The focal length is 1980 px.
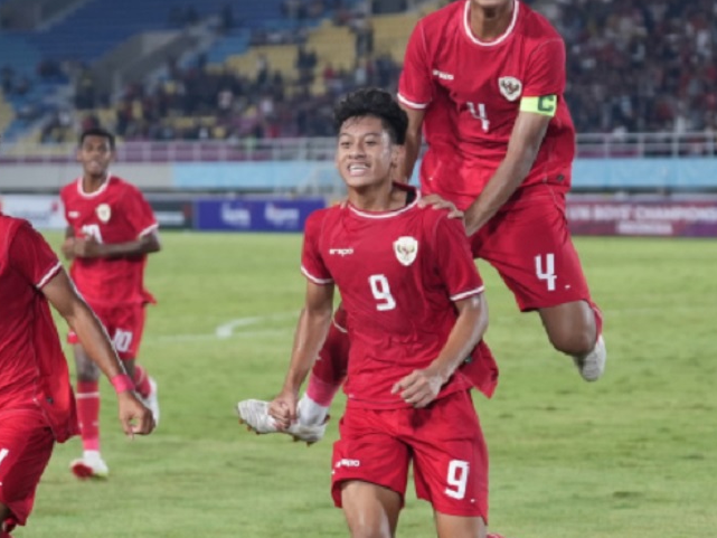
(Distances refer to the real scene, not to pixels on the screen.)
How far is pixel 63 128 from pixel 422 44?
182ft

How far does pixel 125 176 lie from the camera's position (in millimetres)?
54901

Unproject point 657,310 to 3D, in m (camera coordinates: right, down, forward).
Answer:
(3.99, 0.55, 26.89)

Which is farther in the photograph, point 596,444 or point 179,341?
point 179,341

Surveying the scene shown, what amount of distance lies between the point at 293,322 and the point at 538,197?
16.6m

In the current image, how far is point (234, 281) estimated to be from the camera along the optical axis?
108 ft

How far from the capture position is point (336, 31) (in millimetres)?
65415

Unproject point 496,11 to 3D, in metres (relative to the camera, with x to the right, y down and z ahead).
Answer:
(0.58, -1.08, 8.39)

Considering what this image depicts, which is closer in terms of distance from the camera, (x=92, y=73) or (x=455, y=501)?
(x=455, y=501)

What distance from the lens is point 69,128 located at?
6310cm

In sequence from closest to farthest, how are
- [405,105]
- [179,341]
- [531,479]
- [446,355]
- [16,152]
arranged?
[446,355]
[405,105]
[531,479]
[179,341]
[16,152]

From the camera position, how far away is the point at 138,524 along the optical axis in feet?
36.3

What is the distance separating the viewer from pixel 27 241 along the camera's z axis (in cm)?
736

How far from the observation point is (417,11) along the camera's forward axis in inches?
2600

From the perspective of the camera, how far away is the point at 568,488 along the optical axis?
12.5m

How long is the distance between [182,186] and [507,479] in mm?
42255

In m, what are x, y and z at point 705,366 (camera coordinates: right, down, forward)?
(3.49, 0.98, 20.31)

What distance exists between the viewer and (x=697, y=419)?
16103mm

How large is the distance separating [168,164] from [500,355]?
34.2 m

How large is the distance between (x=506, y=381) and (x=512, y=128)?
34.9ft

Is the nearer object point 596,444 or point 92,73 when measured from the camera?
point 596,444

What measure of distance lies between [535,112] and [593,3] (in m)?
50.6

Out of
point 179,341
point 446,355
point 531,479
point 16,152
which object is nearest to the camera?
point 446,355
